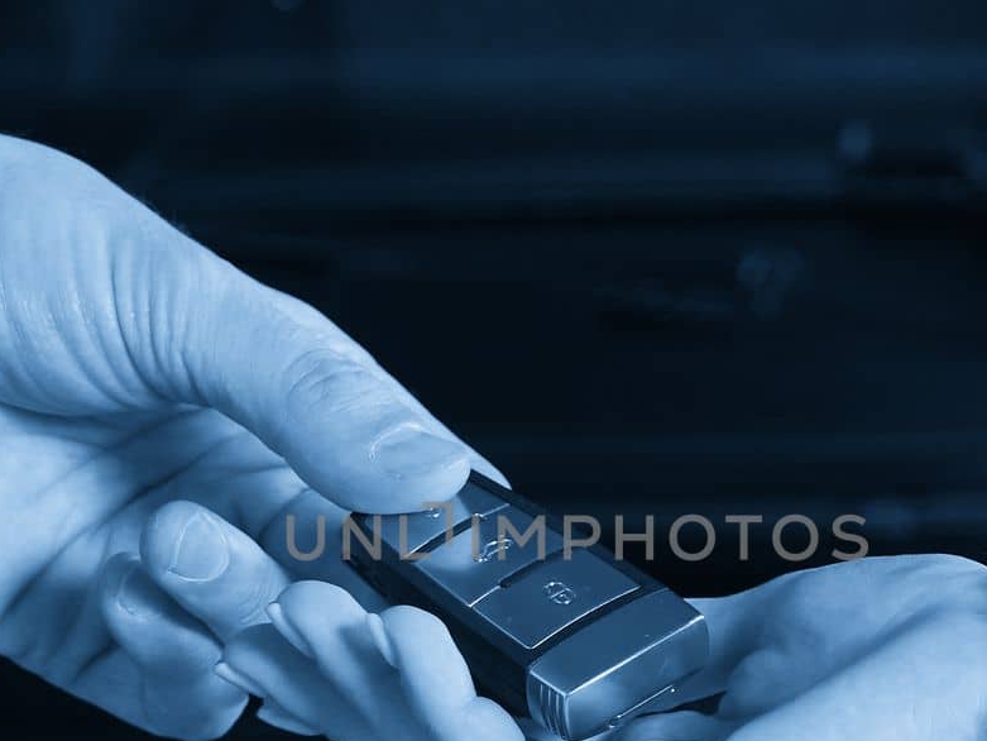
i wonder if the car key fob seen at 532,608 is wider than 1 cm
yep
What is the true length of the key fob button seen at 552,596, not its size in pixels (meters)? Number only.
0.028
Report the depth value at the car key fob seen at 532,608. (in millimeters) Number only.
490
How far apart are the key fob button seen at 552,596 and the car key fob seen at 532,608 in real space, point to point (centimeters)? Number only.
0.6
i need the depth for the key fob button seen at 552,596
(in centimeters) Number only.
49.3
